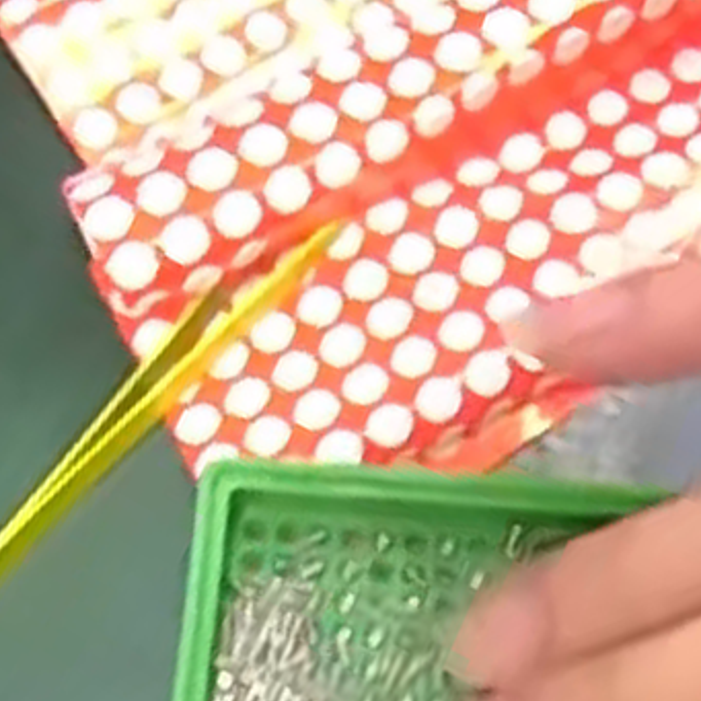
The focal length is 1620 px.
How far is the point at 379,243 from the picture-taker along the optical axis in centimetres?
30.6

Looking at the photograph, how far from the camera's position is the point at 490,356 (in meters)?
0.29

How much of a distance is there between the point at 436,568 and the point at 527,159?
10.4 centimetres

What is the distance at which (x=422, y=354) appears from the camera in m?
0.29

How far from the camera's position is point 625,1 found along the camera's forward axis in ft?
0.96

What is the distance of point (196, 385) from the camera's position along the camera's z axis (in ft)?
0.99

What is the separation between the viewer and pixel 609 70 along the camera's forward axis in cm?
31.6

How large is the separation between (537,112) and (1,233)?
0.348 ft

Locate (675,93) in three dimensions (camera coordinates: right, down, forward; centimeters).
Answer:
(6.4, -5.1, 31.3)

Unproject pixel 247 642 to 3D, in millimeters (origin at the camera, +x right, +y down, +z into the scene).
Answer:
(-14, 40, 228)

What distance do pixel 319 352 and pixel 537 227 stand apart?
0.05m

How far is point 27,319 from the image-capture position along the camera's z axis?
1.003 ft

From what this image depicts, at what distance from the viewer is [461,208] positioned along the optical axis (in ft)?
1.00

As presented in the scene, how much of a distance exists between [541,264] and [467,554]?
7.9cm

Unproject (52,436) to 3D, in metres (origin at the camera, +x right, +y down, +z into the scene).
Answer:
(-0.054, 0.015, 0.299)

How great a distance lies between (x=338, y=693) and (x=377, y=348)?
0.276ft

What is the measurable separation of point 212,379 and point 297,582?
7.5 cm

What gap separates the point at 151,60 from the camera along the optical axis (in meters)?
0.32
